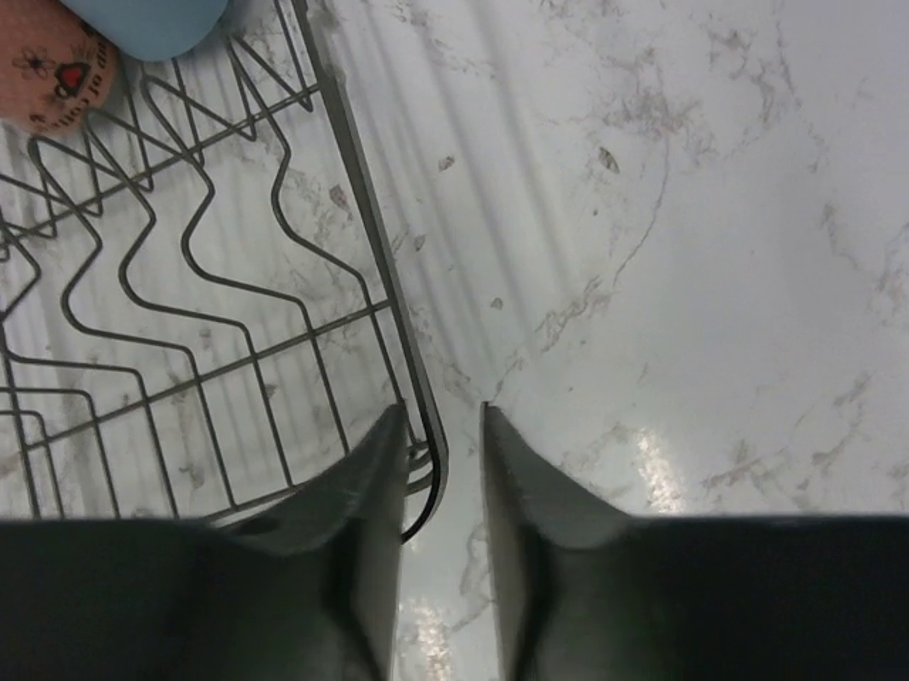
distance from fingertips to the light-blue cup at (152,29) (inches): 10
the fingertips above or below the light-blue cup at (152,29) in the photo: below
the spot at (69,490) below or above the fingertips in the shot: below
